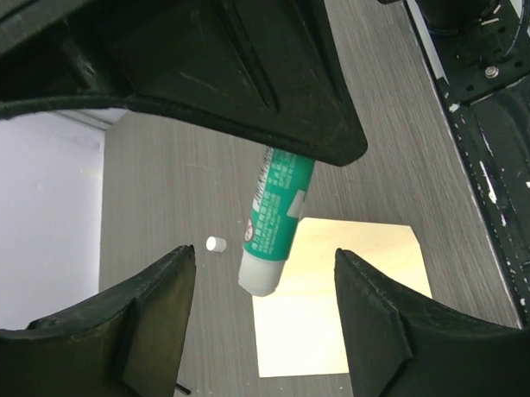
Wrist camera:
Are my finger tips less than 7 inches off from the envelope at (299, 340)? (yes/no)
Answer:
No.
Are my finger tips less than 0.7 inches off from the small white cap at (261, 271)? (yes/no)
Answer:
Yes.
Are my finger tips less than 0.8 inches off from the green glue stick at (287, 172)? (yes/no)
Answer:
No.
